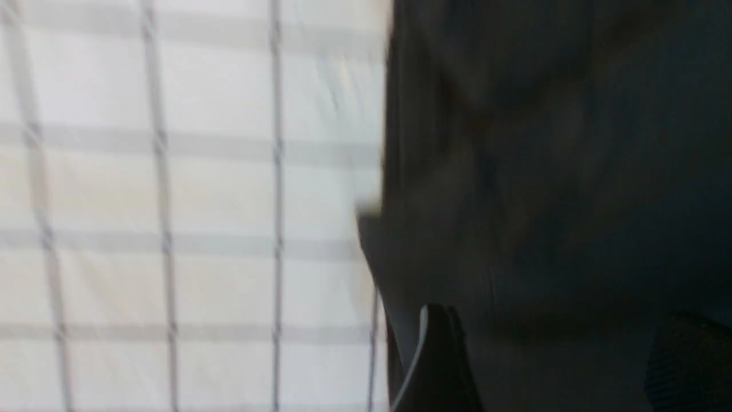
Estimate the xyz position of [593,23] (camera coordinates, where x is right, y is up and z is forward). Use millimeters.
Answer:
(89, 75, 205)

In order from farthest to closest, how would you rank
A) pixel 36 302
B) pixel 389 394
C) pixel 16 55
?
pixel 36 302 > pixel 16 55 > pixel 389 394

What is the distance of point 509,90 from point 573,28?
33 millimetres

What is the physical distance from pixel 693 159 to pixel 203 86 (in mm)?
191

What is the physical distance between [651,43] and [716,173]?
0.054 metres

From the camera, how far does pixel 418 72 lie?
0.218m

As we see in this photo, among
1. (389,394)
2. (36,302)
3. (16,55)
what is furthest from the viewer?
(36,302)

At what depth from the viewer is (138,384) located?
0.247 metres

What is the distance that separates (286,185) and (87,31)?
3.78 inches

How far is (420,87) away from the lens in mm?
220

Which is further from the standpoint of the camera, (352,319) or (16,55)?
(352,319)

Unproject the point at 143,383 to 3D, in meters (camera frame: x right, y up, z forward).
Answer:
(-0.107, -0.082, 0.247)

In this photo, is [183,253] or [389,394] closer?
[389,394]

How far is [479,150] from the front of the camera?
0.726 feet

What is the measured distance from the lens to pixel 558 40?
0.682ft

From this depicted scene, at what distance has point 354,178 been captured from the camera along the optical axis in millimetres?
234

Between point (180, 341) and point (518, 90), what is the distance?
19.0 cm

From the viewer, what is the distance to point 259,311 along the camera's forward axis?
0.807ft

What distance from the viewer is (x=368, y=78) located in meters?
0.221

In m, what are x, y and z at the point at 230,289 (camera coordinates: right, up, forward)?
(-0.064, -0.036, 0.241)

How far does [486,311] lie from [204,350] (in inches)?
5.25

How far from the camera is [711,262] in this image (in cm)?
19.2
